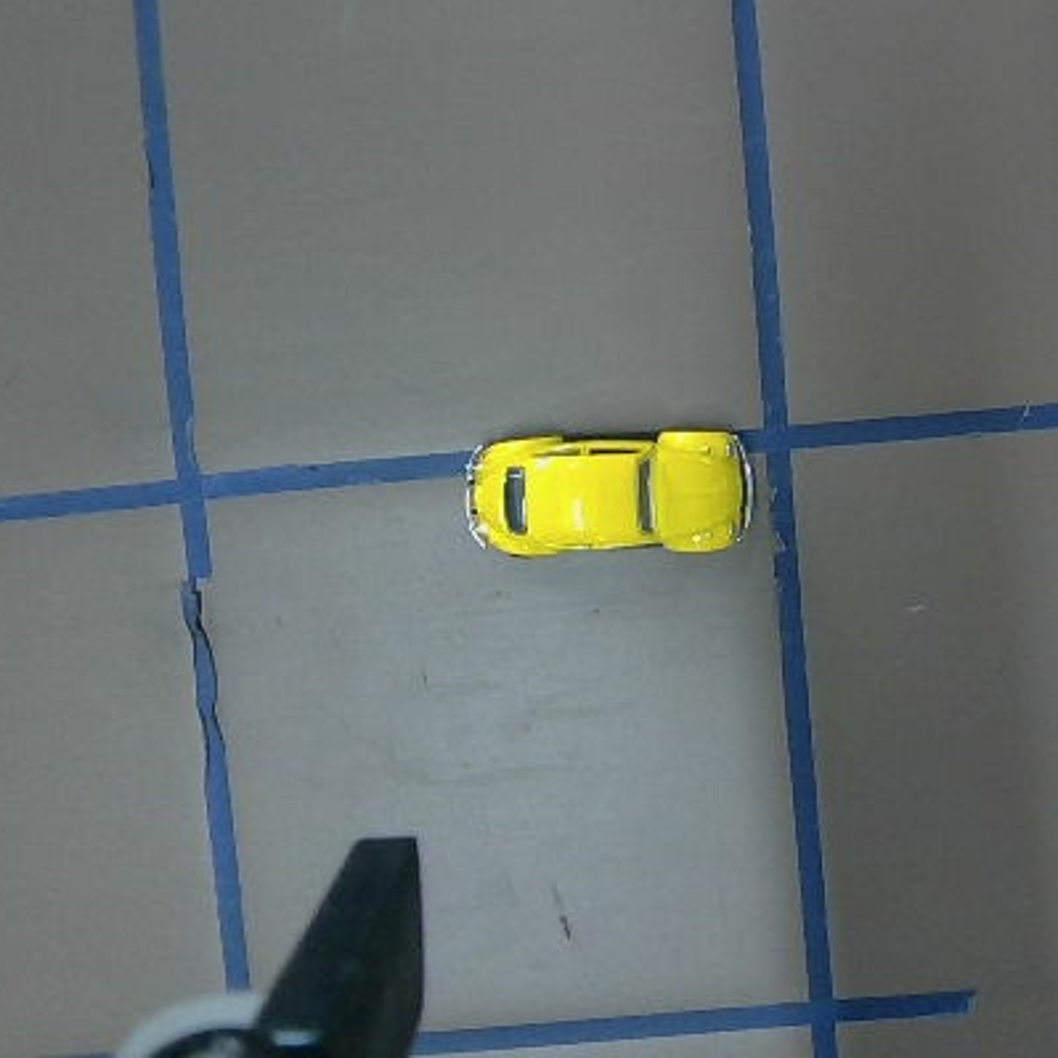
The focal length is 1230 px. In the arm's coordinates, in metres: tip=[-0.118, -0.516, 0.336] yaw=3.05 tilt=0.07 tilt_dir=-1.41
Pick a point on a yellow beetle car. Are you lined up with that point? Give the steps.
Yellow beetle car: at (552, 494)
Spot straight below the gripper: (738, 542)
Offset right in the image ≈ -0.070 m
Offset up in the image ≈ 0.022 m
Image right, in the arm's axes = (cos(yaw), sin(yaw)) = (cos(3.05), sin(3.05)) = (-0.996, 0.091)
Image up, in the arm's axes = (-sin(yaw), cos(yaw)) = (-0.091, -0.996)
Move = offset right · image right + offset up · image up = -0.070 · (-0.996, 0.091) + 0.022 · (-0.091, -0.996) = (0.068, -0.028) m
New position = tip + move = (-0.118, -0.516) + (0.068, -0.028) = (-0.050, -0.544) m
Distance to move = √(0.068² + (-0.028)²) = 0.074 m
Lined up (within 0.02 m)? 0.074 ≥ 0.02, so no
